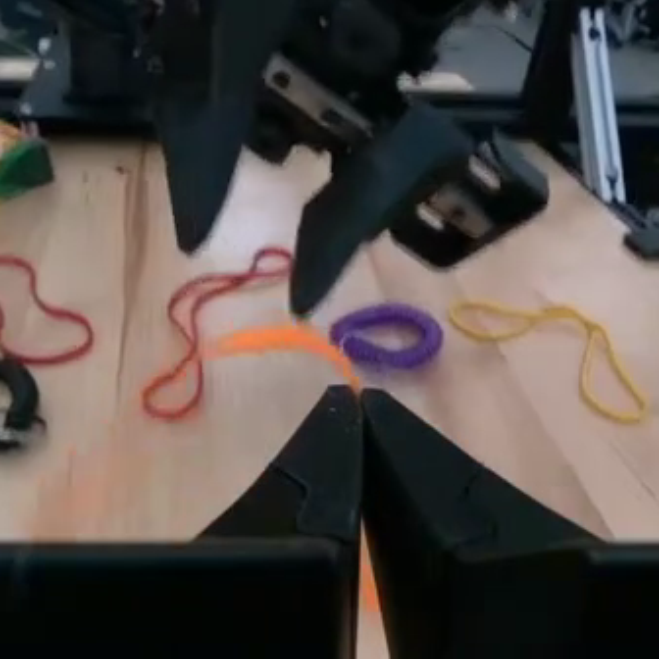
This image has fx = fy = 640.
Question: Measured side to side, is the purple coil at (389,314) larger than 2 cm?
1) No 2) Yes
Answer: 2)

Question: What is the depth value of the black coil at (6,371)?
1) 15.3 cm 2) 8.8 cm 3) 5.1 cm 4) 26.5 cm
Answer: 4)

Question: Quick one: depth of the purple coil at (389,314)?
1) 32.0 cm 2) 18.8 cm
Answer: 1)

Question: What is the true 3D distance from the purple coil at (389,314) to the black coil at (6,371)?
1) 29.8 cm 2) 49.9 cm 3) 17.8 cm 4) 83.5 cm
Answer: 3)

